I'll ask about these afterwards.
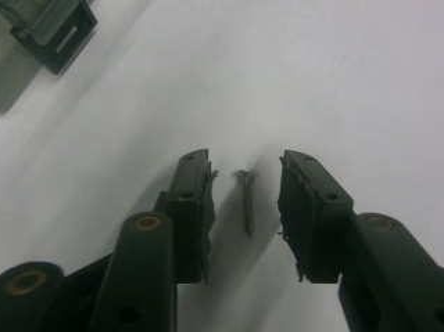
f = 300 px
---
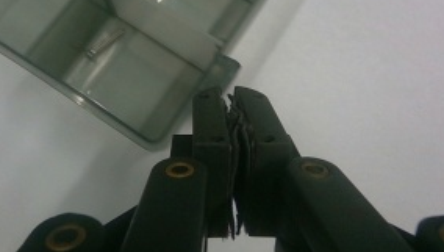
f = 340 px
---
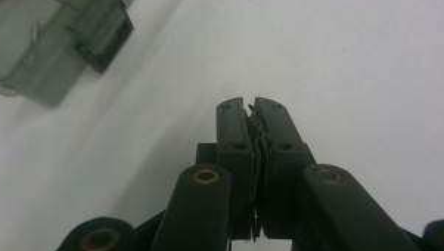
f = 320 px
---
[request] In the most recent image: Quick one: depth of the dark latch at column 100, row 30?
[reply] I'd say 122 millimetres.
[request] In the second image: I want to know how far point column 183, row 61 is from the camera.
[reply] 176 millimetres, roughly.
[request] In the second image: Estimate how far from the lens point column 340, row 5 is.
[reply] About 193 millimetres from the camera.
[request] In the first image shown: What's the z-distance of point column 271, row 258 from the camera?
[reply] Somewhere near 112 millimetres.
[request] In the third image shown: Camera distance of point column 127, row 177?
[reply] Around 139 millimetres.
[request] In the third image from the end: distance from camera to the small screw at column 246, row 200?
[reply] 114 millimetres, roughly.
